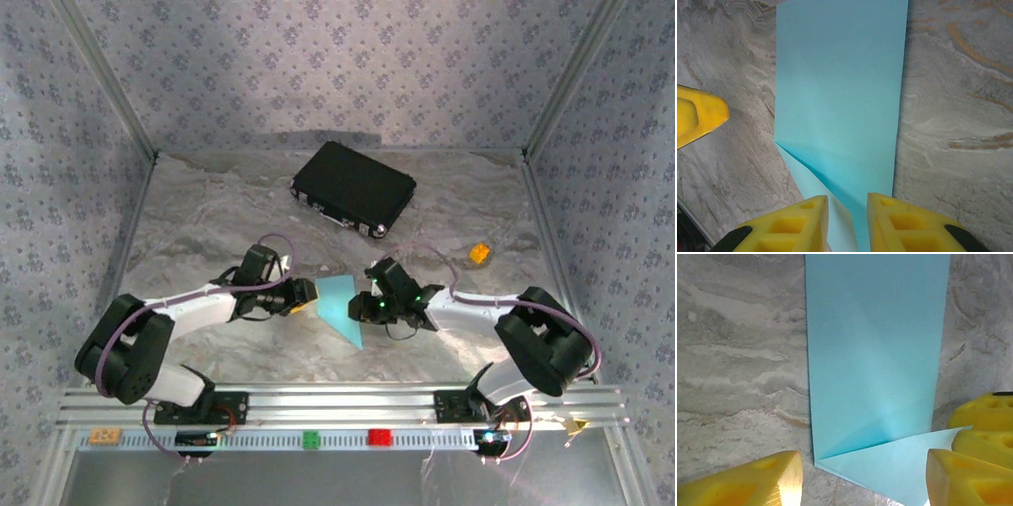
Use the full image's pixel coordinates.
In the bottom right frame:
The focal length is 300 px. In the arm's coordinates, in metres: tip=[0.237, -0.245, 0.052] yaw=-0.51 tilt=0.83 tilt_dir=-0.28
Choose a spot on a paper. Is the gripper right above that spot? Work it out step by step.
Paper: at (874, 332)
Spot straight below the gripper: (791, 423)
Gap right in the picture ≈ 0.049 m
Gap up in the picture ≈ 0.031 m
Picture right, in the arm's axes = (cos(yaw), sin(yaw)) = (cos(-0.51), sin(-0.51)) = (0.873, -0.488)
Picture up, in the arm's axes = (-sin(yaw), cos(yaw)) = (0.488, 0.873)
Move = gap right * picture right + gap up * picture up = 0.049 * (0.873, -0.488) + 0.031 * (0.488, 0.873) = (0.058, 0.003) m
Goal = tip + move = (0.237, -0.245) + (0.058, 0.003) = (0.295, -0.242) m
Distance to move = sqrt(0.058^2 + 0.003^2) = 0.058 m
Lined up (within 0.02 m)? 0.058 >= 0.02, so no
